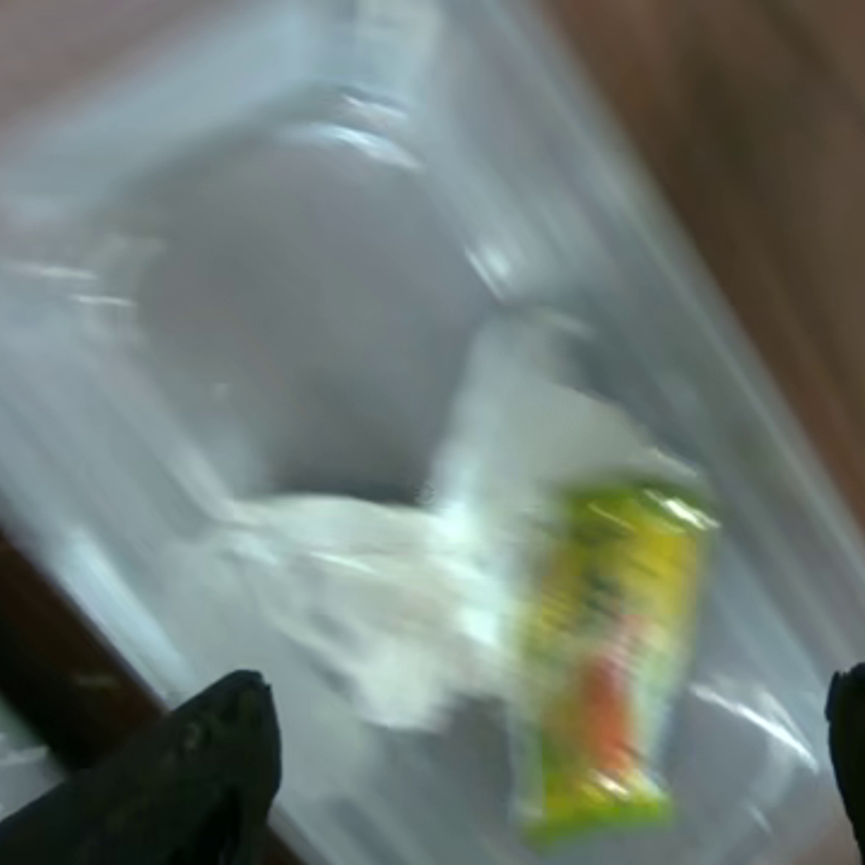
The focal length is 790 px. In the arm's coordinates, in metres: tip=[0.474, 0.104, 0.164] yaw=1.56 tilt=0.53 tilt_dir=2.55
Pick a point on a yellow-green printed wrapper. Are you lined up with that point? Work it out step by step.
Yellow-green printed wrapper: pixel (608, 613)
Going straight down, the gripper lands at: (391, 532)
Offset right in the picture: about 0.060 m
Offset up in the picture: about -0.022 m
Picture right, in the arm's axes = (cos(yaw), sin(yaw)) = (cos(1.56), sin(1.56)) = (0.011, 1.000)
Picture up, in the arm's axes = (-sin(yaw), cos(yaw)) = (-1.000, 0.011)
Move = offset right * picture right + offset up * picture up = 0.060 * (0.011, 1.000) + (-0.022) * (-1.000, 0.011) = (0.023, 0.060) m
Goal = tip + move = (0.474, 0.104) + (0.023, 0.060) = (0.497, 0.164) m
Length of the move = sqrt(0.023^2 + 0.060^2) = 0.064 m
Lined up (within 0.02 m)? 0.064 >= 0.02, so no
